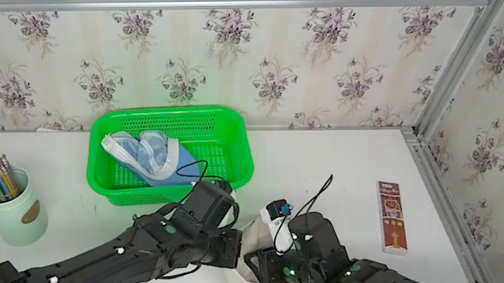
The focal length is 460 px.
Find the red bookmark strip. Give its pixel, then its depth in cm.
(393, 228), 102.2 cm
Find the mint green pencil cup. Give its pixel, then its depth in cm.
(20, 220), 93.8 cm
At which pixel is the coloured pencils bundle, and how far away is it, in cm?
(4, 181), 92.3 cm
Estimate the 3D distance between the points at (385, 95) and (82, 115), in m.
0.80
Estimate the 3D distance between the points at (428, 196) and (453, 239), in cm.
11.4
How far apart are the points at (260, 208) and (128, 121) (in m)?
0.47
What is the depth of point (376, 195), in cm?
109.5
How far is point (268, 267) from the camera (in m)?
0.78
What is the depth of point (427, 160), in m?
1.23
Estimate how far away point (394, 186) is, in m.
1.10
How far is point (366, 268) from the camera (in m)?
0.66
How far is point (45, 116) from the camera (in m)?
1.23
